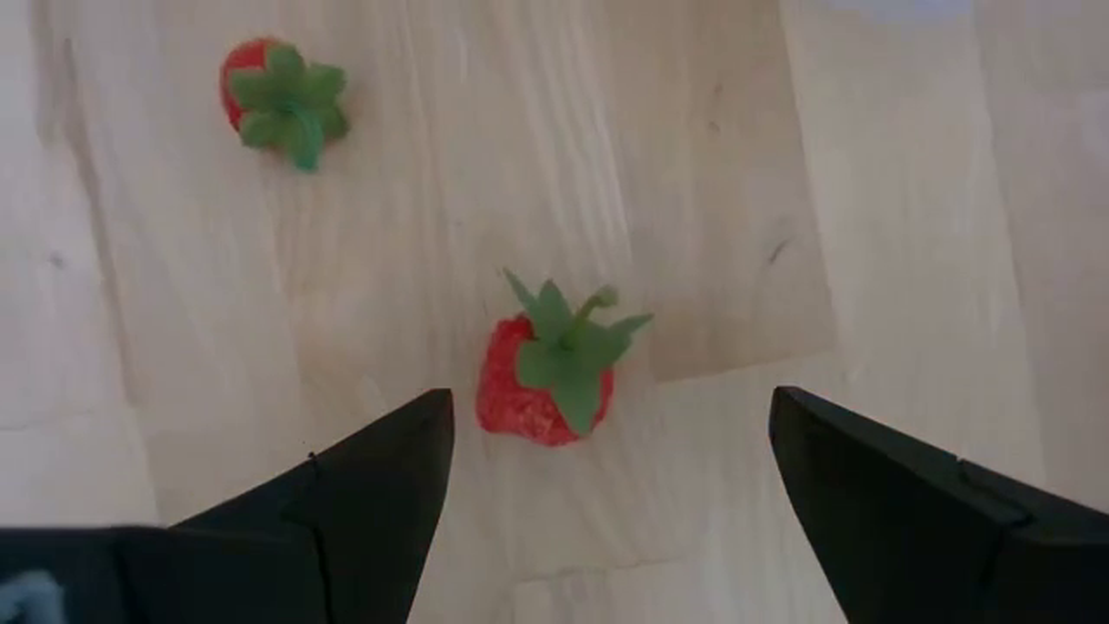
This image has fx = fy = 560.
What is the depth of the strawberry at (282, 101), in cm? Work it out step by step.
True size: about 2.4 cm
Edges: (260, 148), (302, 60)
Size in the image = sqrt((302 - 260)^2 + (148 - 60)^2) = 98 px
Depth = focal length * true size / size in the image = 560 * 2.4 / 98 = 13.7 cm
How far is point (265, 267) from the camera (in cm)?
14.9
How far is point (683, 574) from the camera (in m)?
0.15
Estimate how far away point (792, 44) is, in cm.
14.1
